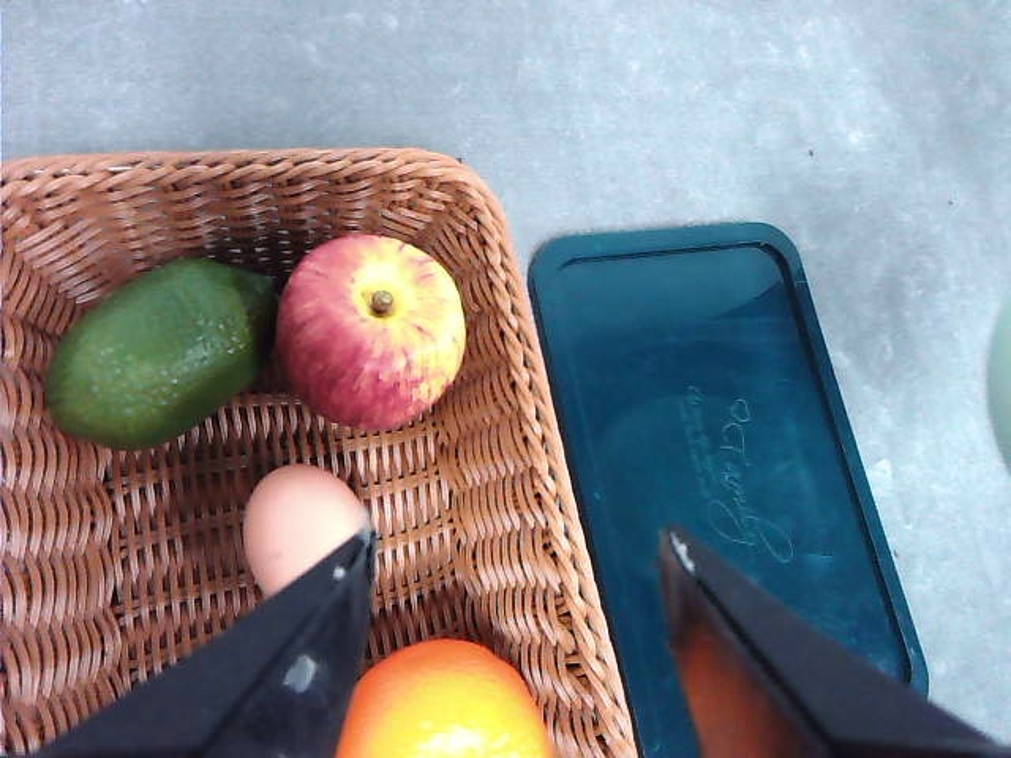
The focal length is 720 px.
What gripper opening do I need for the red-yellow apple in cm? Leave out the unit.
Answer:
6.6
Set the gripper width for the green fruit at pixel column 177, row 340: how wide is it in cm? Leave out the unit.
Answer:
5.1
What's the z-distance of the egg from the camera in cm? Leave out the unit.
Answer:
25.6
